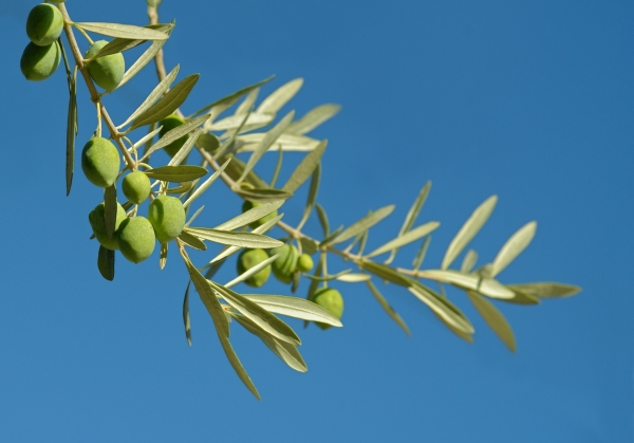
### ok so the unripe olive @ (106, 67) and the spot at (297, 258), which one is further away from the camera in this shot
the spot at (297, 258)

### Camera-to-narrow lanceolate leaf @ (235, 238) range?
about 51.9 cm

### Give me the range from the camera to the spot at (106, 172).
about 45.4 cm

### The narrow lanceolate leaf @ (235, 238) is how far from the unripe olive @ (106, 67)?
about 10.4 cm

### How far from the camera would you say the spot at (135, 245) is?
about 47.1 cm

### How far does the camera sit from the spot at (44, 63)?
about 46.0 cm

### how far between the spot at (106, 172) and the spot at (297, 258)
about 23.1 cm

